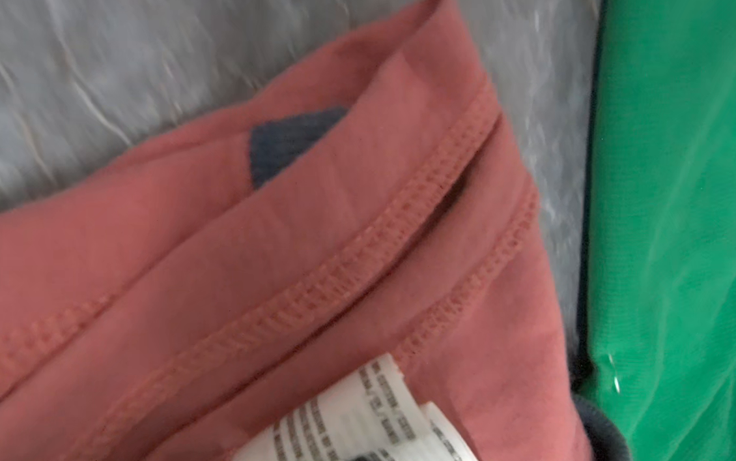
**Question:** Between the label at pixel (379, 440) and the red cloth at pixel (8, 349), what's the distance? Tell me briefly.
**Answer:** Best guess: 66 millimeters.

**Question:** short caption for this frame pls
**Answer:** Close-up of fabric items on grey surface

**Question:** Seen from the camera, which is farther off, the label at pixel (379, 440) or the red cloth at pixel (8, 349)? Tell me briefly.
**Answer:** The label is further away.

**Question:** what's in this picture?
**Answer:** A blurry close-up of a salmon-pink garment with stitched seams and white printed tags, lying on a streaked grey surface next to a green piece of fabric with a dark edge.

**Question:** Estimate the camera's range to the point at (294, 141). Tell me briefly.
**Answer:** Approximately 80 millimeters.

